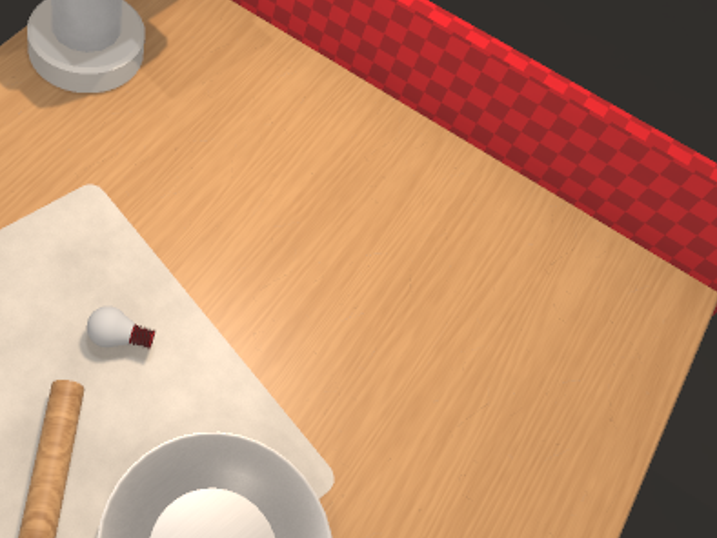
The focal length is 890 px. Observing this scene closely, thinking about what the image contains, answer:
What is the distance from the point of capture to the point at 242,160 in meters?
0.81

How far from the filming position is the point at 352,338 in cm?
75.2

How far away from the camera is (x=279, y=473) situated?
25.98 inches

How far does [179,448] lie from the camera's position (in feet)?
2.12

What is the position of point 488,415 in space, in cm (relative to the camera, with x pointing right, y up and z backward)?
(10.1, -11.6, -75.1)

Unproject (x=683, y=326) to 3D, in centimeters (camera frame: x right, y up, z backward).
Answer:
(28.2, -4.9, -84.7)

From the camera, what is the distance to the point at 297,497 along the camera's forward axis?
0.66 meters

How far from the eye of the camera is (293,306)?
0.75 metres

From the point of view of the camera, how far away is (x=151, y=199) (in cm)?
76.9

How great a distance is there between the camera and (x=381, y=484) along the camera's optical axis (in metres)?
0.70
